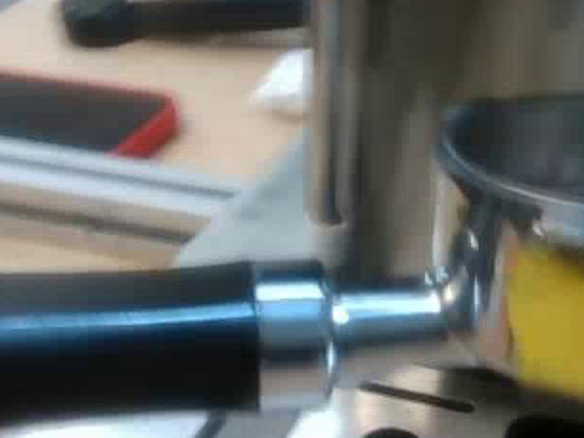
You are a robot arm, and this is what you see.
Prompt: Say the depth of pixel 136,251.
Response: about 0.500m

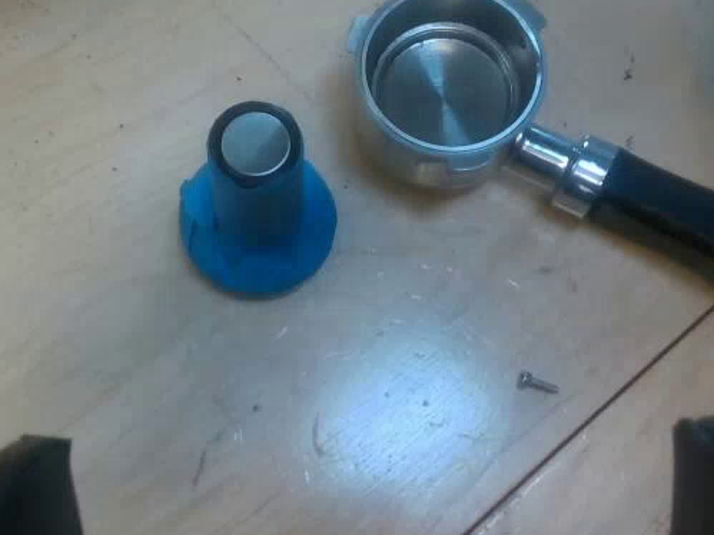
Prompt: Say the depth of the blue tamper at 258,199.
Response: about 0.229m

